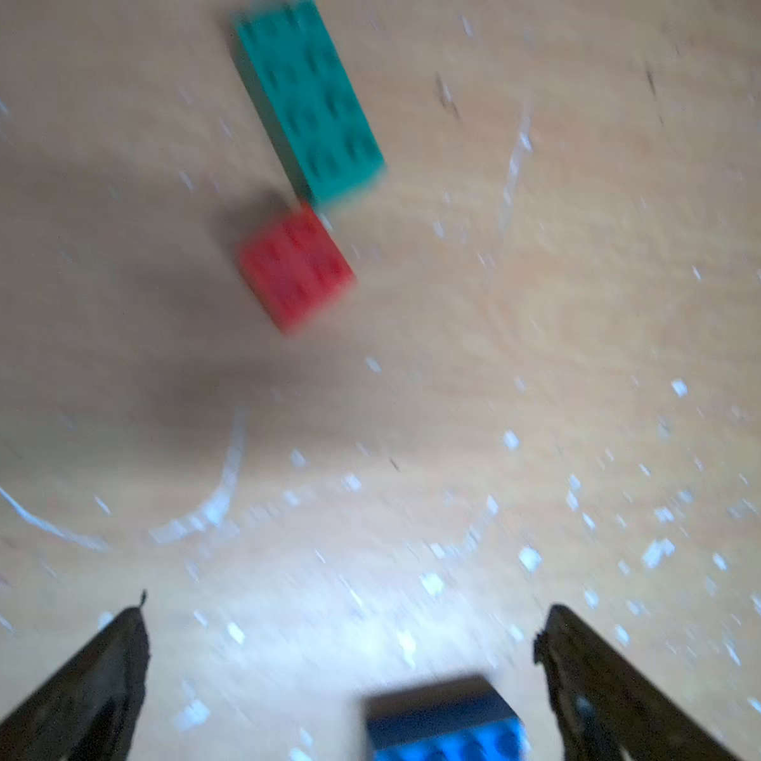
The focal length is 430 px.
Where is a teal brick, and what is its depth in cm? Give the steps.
Position in the image: (297, 83)
Endpoints: (261, 117), (348, 79)
Size in the image = sqrt((348 - 261)**2 + (117 - 79)**2) = 95 px
Real size ~ 3.5 cm
Distance from the camera = focal length * real size / size in the image = 430 * 3.5 / 95 = 15.8 cm
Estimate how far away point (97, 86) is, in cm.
15.6
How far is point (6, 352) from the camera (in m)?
0.149
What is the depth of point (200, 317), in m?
0.165
